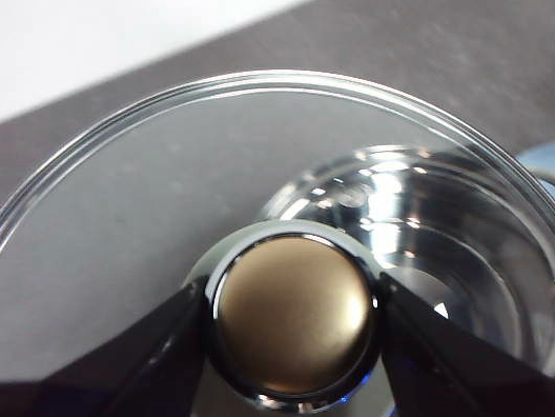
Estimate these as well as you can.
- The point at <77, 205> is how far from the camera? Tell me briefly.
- Estimated at 60.6 cm.
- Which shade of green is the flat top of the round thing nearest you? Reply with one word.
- Gold
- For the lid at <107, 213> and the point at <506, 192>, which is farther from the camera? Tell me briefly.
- Probably the lid at <107, 213>.
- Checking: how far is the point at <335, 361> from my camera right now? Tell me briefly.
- I'd estimate 10.6 cm.
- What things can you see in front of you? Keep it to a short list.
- Clear lid with knob, shiny metal bowl, grey surface
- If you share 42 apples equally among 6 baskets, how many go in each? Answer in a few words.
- Seven apples each
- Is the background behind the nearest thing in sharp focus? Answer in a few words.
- No, it's fairly blurry
